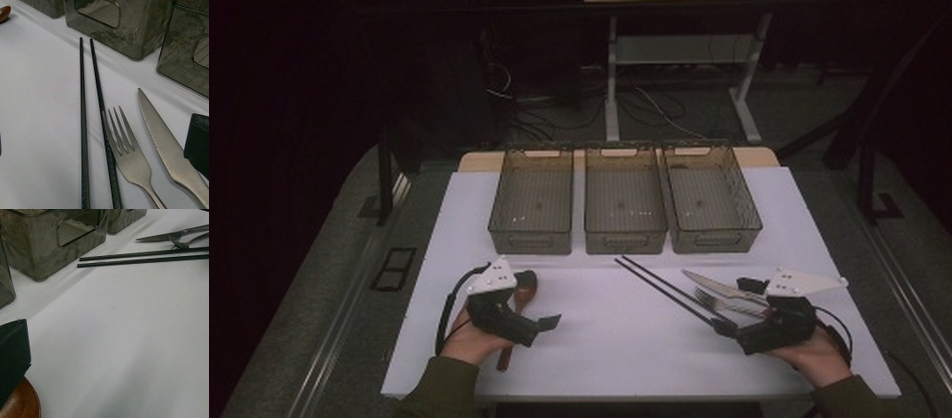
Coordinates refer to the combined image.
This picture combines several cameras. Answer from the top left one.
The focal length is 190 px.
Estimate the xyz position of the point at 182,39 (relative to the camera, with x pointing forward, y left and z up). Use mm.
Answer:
(195, -72, 61)

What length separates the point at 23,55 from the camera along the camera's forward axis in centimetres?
25.8

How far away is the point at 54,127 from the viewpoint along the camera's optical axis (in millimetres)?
179

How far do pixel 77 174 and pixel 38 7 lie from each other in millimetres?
327

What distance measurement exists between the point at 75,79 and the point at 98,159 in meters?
0.104

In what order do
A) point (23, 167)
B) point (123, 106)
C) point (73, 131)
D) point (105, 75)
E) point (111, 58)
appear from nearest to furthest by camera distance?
point (23, 167) < point (73, 131) < point (123, 106) < point (105, 75) < point (111, 58)

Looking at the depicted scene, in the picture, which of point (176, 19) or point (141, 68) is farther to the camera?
point (141, 68)

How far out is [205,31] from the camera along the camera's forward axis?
0.178 metres

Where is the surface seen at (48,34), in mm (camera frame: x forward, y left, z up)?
(296, 90, 113)

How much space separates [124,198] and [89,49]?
19.3 cm

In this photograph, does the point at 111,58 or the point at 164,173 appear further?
the point at 111,58

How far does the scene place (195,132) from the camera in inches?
3.39

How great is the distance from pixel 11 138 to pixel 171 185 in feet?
0.454

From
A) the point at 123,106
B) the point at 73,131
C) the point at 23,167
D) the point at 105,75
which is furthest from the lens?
the point at 105,75

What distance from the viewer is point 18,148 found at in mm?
163

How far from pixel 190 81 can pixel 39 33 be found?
0.229 metres

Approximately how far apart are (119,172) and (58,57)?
0.171m

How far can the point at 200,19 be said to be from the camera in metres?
0.176

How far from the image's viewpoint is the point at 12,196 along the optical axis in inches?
5.35

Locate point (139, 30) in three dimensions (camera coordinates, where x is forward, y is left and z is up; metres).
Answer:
(0.222, -0.038, 0.082)

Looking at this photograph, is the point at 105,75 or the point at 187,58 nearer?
the point at 187,58

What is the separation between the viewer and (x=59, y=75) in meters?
0.229

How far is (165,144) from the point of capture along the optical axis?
6.72 inches
